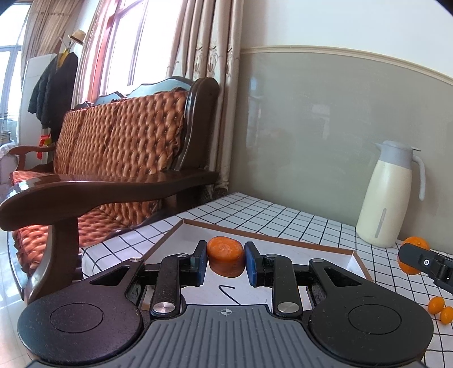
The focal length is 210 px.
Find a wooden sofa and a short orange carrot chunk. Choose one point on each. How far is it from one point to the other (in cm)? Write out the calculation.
Wooden sofa: at (113, 158), depth ≈ 81.7 cm
Short orange carrot chunk: at (226, 256), depth ≈ 13.0 cm
Difference in the image plane ≈ 52.8 cm
Depth difference = 81.7 − 13.0 = 68.7 cm
Straight-line distance = √(difference in the image plane² + depth difference²) = √(52.8² + 68.7²) = 86.6 cm
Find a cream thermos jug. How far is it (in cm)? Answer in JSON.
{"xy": [386, 198], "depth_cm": 41.0}
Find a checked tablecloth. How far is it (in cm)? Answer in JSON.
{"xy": [283, 215], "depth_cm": 58.9}
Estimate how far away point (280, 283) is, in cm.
7.6
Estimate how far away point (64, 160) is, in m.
1.176
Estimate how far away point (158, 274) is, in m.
0.081
